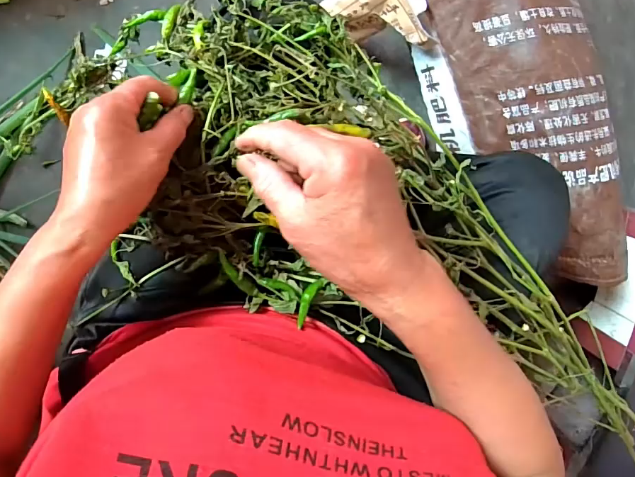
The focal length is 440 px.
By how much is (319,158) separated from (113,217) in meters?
0.119

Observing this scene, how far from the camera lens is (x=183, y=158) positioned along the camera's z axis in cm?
29.5

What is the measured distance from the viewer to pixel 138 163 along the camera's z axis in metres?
0.228

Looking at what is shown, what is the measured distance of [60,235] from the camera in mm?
212

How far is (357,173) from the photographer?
0.214 m

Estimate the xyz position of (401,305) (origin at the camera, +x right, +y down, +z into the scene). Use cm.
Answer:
(4.6, 3.4, 23.2)

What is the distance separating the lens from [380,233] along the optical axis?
0.730ft

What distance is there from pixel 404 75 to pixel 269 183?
2.269 ft

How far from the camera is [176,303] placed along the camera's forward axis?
1.061 feet

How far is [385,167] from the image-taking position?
0.236m

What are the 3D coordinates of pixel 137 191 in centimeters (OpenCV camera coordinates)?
(-10.1, -2.8, 23.3)

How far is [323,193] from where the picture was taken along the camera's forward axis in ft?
0.717

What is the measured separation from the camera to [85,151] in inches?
8.59

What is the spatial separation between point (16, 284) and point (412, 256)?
0.225 metres

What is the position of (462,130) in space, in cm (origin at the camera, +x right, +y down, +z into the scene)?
(24.3, -17.2, 66.8)
